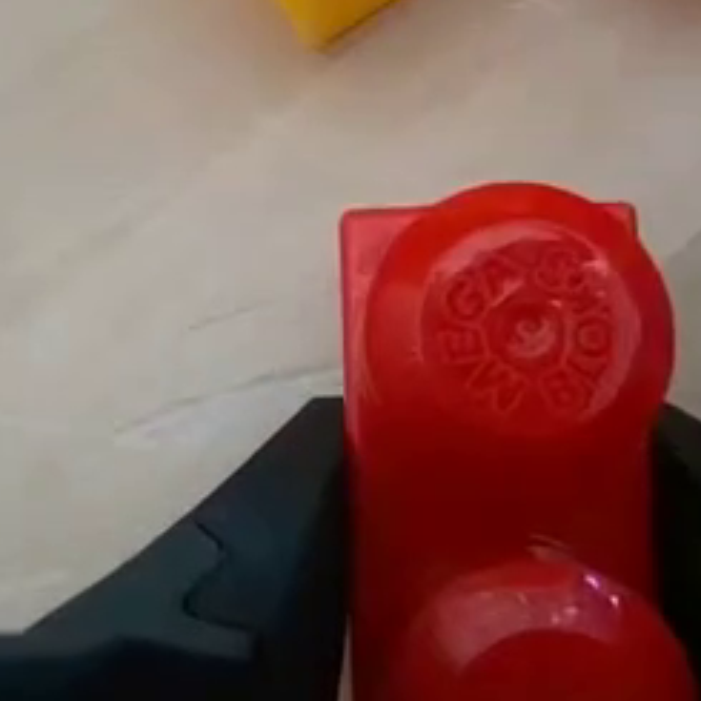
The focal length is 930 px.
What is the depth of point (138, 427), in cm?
11.1
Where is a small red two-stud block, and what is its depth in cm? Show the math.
Location: (510, 442)
Edges: (349, 496), (652, 489)
Span in pixels = √((652 − 349)² + (496 − 489)²) = 303 px
True span ≈ 2.7 cm
Distance from the camera = focal length × true span ÷ span in pixels = 930 × 2.7 ÷ 303 = 8.3 cm
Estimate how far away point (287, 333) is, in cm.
11.2
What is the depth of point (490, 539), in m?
0.08
